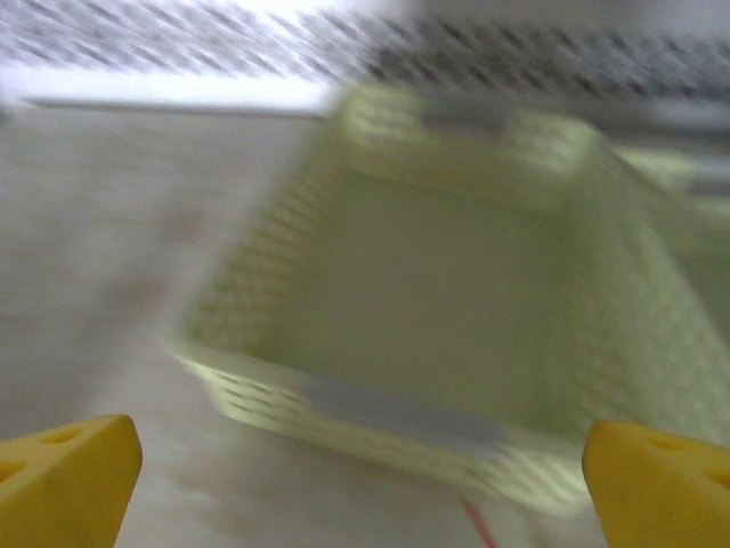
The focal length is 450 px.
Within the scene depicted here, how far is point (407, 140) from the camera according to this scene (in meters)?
0.395

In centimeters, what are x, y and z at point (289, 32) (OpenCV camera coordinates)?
(-7.1, -25.5, 46.3)

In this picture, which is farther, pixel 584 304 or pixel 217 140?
pixel 217 140

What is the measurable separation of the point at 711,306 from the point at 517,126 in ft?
0.663

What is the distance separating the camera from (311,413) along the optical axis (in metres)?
0.200

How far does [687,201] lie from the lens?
1.184 feet

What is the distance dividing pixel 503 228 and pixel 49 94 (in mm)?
516

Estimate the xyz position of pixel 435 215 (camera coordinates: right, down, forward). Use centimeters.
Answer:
(6.7, -5.4, 39.0)

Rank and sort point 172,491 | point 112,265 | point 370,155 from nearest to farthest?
point 172,491 → point 112,265 → point 370,155

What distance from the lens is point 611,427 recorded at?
85mm

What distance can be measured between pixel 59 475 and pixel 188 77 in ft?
1.677

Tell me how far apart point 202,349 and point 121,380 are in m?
0.112

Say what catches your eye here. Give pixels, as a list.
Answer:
- red strand [479, 523]

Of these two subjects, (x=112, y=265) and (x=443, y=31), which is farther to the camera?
(x=443, y=31)

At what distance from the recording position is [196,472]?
23.2cm

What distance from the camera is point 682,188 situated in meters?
0.355

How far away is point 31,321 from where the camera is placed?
0.292 meters

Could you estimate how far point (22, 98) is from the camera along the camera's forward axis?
0.506 metres
